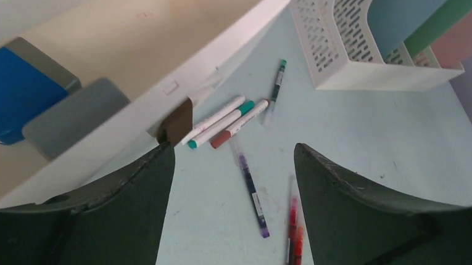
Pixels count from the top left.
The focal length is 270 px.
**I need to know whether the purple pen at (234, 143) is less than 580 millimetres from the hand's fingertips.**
Yep.

